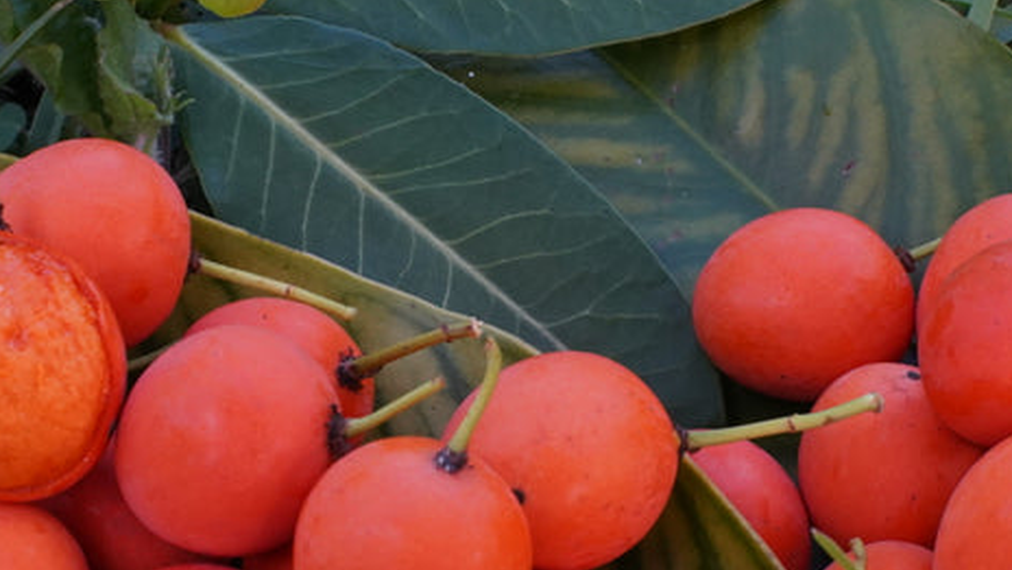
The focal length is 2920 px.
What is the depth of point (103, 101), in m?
0.376
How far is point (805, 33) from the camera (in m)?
0.391
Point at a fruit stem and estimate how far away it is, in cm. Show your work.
Pixel: (784, 422)
Endpoints: (681, 444), (884, 402)
Apparent span = √((884 - 681)² + (444 - 402)²) = 207 px
True span ≈ 2.2 cm
Distance from the camera = focal length · true span / apparent span = 2920 · 2.2 / 207 = 31.0 cm
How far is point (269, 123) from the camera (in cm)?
37.9
